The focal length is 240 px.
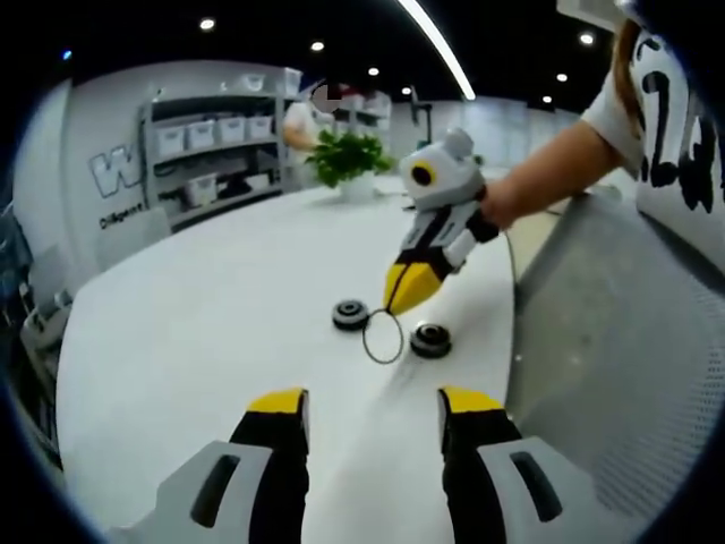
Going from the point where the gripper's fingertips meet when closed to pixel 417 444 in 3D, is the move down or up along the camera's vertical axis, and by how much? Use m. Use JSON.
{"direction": "down", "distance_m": 0.067}

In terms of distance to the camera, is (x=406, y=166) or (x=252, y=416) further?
(x=406, y=166)

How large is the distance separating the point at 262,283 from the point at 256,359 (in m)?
0.18

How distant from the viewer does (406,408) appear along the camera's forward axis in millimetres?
180

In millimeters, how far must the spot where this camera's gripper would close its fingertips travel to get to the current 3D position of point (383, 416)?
80

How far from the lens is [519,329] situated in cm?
28.8

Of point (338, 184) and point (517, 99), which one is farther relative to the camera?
point (517, 99)

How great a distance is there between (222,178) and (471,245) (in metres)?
2.69

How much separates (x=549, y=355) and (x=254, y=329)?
351mm

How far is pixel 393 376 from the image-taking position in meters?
0.21

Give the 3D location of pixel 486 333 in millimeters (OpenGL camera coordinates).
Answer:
(136, -64, -254)

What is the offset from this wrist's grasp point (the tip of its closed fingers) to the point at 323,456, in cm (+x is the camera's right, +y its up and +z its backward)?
(-3.8, -7.3, -2.7)

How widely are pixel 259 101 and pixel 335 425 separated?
2900 mm

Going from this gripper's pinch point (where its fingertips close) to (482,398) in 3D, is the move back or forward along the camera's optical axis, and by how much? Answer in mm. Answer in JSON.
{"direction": "back", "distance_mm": 29}

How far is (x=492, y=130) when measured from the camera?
383.3cm

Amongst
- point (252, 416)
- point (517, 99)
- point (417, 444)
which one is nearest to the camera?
point (252, 416)

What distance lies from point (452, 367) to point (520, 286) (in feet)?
0.73

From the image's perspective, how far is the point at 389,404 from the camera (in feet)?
0.61

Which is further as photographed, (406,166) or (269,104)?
(269,104)

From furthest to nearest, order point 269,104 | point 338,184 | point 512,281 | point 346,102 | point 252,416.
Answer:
point 346,102 > point 269,104 > point 338,184 > point 512,281 > point 252,416

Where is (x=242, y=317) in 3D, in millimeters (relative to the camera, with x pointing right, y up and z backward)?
(-174, -53, -294)

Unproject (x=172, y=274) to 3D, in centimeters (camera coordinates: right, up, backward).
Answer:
(-46.3, 1.1, -42.6)

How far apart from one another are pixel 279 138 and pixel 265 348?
8.525ft

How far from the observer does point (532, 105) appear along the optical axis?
316.9cm

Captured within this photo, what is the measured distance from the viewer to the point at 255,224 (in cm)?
73.6

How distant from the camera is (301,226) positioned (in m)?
0.68

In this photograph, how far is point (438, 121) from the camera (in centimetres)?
425.5
